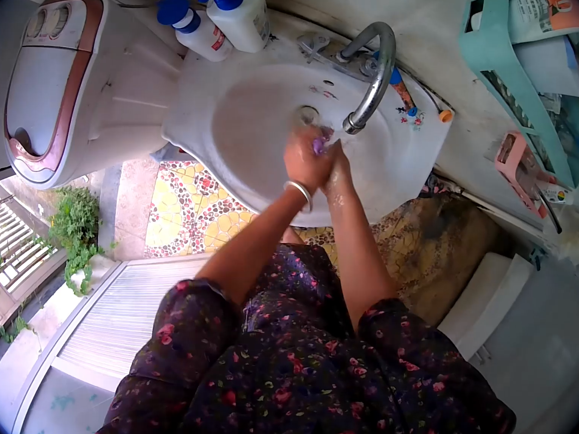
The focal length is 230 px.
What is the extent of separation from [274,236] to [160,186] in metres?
1.103

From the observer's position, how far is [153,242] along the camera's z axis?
1.296 meters

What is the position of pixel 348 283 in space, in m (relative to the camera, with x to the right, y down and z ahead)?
(0.101, 0.115, 0.380)

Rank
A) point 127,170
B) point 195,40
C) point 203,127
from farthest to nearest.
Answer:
point 127,170
point 203,127
point 195,40

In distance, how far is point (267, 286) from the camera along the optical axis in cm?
69.7

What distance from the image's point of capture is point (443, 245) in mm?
1522

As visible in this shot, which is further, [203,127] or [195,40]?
[203,127]

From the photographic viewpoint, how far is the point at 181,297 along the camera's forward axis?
0.281 metres

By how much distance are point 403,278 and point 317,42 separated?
5.683 feet

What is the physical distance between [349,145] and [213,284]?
347mm

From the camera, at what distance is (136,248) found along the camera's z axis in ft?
4.260

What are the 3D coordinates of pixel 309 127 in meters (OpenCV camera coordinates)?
(0.036, -0.157, 0.387)

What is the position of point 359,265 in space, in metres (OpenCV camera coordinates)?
(0.115, 0.080, 0.369)

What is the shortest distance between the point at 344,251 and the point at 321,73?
1.140 feet

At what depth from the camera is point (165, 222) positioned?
49.44 inches

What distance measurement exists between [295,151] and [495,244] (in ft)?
6.955

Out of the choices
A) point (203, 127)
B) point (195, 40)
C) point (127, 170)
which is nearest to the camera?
point (195, 40)

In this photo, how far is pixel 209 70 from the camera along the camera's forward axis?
38.5 centimetres

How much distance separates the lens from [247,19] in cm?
22.0

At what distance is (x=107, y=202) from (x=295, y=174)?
1.441m

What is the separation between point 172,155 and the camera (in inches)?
25.92
